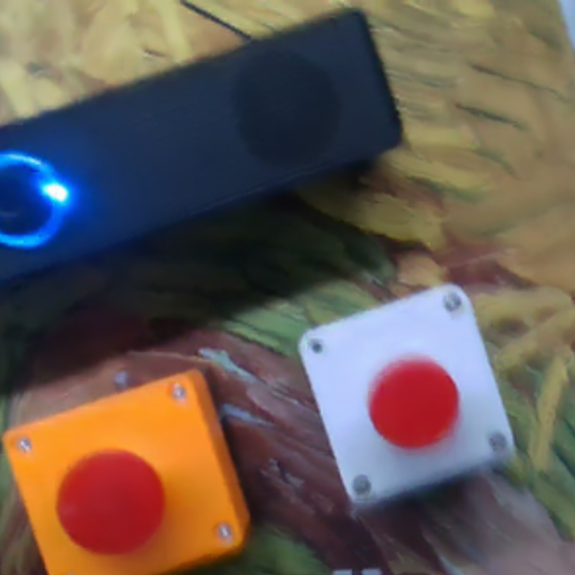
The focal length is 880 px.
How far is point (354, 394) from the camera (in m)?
0.35
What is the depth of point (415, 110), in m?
0.41
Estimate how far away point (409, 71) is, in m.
0.40
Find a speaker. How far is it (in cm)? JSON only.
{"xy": [270, 116], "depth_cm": 34.7}
